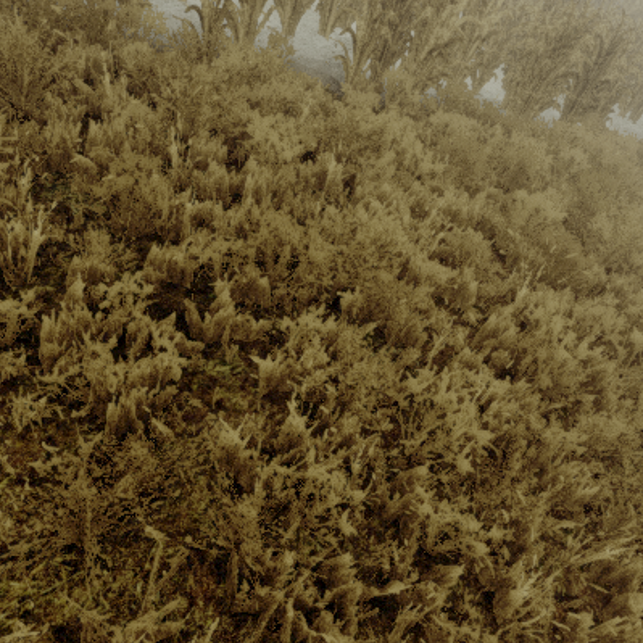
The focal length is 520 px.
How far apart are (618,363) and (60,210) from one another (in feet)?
15.4

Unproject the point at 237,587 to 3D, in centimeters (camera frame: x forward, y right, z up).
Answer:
(254, -35, -118)

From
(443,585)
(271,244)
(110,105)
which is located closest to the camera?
(443,585)

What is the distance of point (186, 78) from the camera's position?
4.98 m

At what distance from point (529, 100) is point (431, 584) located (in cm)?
754

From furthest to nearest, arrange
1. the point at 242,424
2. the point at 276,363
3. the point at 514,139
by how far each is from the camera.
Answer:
the point at 514,139 > the point at 276,363 > the point at 242,424

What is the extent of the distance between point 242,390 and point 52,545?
4.06ft

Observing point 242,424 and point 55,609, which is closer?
point 55,609

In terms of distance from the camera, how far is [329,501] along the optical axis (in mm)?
2678

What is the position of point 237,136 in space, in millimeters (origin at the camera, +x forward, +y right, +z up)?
(5006, -792, 1816)

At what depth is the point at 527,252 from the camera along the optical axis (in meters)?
4.95

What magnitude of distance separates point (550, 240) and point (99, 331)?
13.1 ft

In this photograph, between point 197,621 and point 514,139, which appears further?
point 514,139

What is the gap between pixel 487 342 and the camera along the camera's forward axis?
3968mm

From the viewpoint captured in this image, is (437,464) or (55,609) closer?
(55,609)

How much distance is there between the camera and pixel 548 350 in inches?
143

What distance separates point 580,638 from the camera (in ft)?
9.16

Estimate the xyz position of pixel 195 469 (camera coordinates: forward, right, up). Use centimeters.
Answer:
(281, -61, -73)

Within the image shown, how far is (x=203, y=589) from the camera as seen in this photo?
2.70 metres

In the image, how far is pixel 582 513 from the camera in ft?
11.0

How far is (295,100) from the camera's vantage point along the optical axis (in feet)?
18.7

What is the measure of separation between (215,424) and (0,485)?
975mm

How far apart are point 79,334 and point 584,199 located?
5426mm
